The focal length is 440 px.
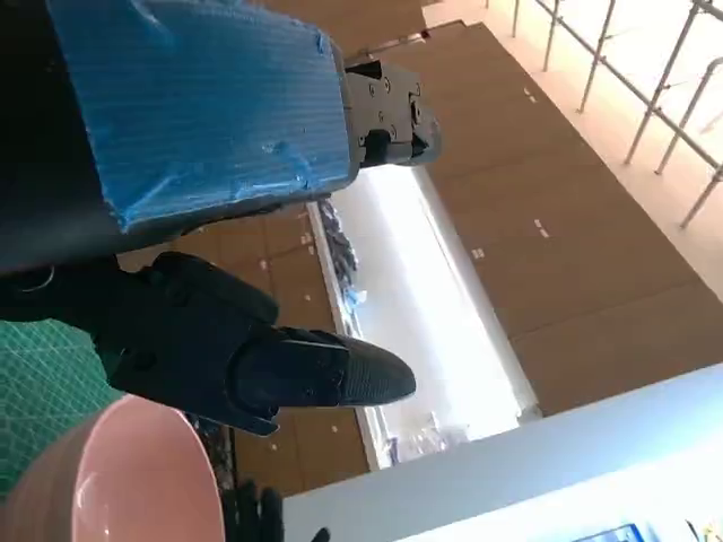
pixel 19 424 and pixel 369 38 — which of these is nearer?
pixel 19 424

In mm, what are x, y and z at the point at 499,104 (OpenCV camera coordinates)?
(862, -1045, 2719)

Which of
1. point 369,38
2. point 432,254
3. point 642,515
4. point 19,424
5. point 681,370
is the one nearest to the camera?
point 19,424

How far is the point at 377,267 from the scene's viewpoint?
2499 millimetres

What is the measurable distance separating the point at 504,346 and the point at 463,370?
0.226 meters

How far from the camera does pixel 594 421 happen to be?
97.4 centimetres

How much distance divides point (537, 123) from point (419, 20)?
1.499 meters

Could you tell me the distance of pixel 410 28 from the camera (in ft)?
11.252

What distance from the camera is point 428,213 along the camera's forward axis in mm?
2525

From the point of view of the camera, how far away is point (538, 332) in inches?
77.91

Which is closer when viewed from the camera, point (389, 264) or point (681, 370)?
point (681, 370)

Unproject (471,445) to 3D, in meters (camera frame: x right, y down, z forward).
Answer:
(0.258, 0.396, 1.019)

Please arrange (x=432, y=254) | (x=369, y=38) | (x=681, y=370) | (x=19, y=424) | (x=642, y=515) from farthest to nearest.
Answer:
(x=369, y=38) > (x=432, y=254) > (x=681, y=370) > (x=642, y=515) > (x=19, y=424)

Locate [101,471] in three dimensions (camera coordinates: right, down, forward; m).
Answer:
(-0.215, 0.164, 0.364)

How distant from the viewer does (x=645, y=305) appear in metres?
1.923

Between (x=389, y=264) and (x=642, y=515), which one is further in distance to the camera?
(x=389, y=264)

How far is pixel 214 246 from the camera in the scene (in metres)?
2.468

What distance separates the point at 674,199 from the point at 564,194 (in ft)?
2.361

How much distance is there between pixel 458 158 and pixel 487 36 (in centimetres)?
112.5

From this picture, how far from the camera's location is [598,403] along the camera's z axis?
0.995m

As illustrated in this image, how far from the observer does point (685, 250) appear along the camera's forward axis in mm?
2311

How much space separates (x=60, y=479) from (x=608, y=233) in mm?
2351

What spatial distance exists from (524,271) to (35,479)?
212.2 centimetres
